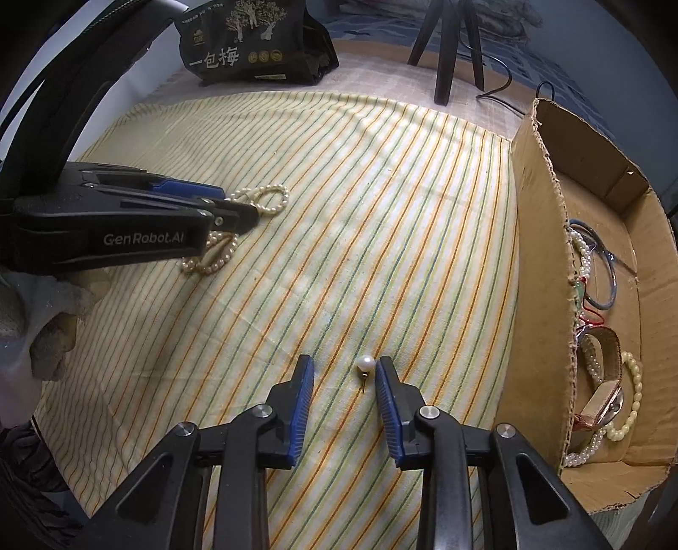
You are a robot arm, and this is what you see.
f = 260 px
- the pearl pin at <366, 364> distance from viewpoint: 12 centimetres
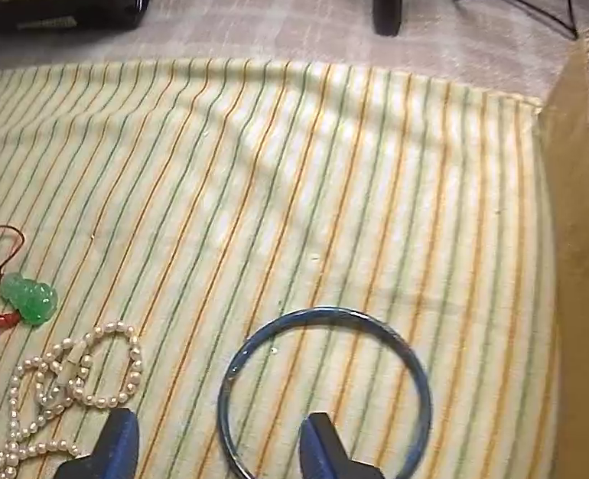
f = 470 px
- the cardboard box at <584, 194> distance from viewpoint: 13 centimetres
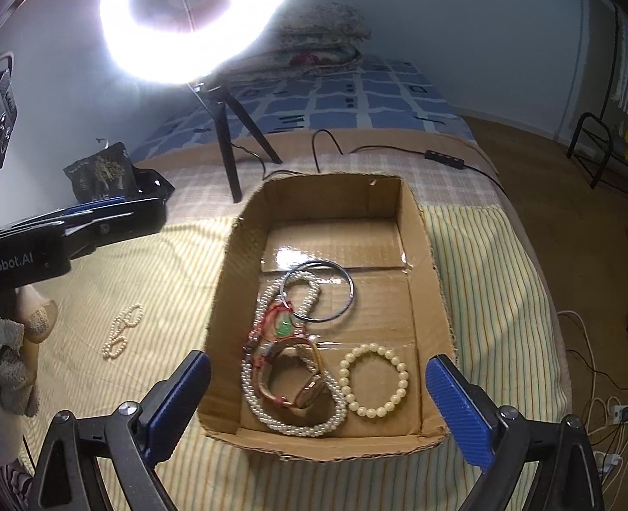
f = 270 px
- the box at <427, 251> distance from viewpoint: 22 centimetres
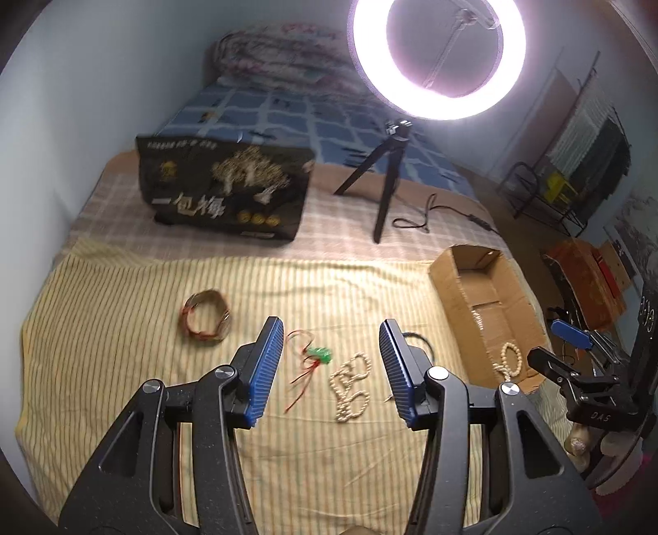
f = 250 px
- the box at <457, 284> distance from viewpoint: 33 centimetres
